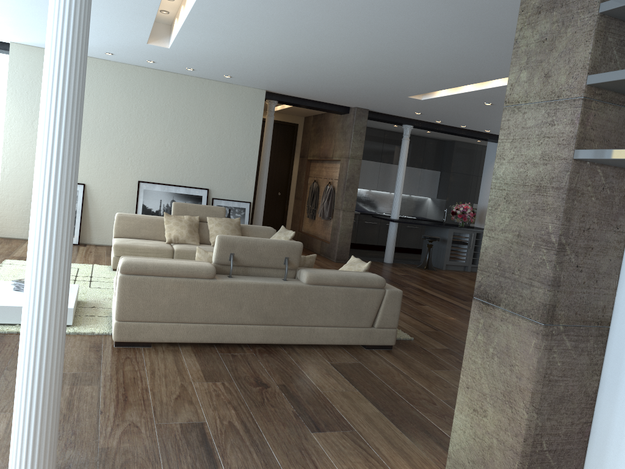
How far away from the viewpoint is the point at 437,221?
1388 centimetres

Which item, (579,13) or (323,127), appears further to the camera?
(323,127)

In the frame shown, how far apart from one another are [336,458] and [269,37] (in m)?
4.54

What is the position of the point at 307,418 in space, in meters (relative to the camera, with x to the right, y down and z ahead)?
(-0.03, 1.18, 3.47)

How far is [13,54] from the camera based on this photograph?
821 cm

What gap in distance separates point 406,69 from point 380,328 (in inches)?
131

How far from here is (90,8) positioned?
7.38 feet

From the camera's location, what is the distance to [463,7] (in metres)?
4.23

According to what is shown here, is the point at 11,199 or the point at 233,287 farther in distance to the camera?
the point at 11,199

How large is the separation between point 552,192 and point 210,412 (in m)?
2.35

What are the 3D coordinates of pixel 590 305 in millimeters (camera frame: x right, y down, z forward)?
(1281, 325, 2494)

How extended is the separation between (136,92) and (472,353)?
768cm

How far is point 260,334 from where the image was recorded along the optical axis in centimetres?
469

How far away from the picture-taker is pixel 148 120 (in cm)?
900

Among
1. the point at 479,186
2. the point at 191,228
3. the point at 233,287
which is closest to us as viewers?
the point at 233,287

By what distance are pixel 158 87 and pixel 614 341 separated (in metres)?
8.13

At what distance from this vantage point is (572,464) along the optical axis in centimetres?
259

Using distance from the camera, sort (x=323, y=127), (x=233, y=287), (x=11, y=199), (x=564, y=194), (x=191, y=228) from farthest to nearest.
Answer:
(x=323, y=127) > (x=11, y=199) > (x=191, y=228) > (x=233, y=287) > (x=564, y=194)

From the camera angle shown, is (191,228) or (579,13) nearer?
(579,13)

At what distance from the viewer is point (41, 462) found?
2370mm

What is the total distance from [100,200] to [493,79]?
6291mm

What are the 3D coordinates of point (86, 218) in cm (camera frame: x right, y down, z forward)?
(-371, -27, 888)

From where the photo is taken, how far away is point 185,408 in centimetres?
338
